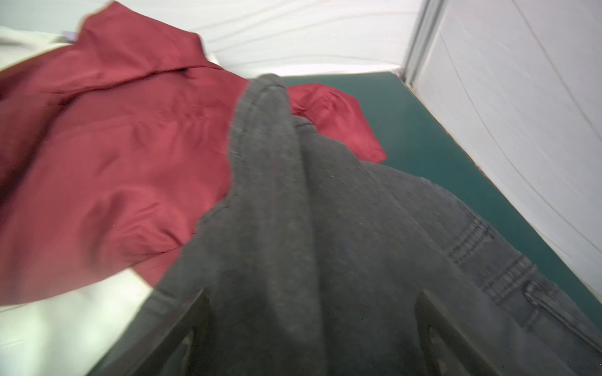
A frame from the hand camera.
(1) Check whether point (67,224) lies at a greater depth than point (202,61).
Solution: No.
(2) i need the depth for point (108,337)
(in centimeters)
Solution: 14 centimeters.
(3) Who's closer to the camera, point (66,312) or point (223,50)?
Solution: Point (66,312).
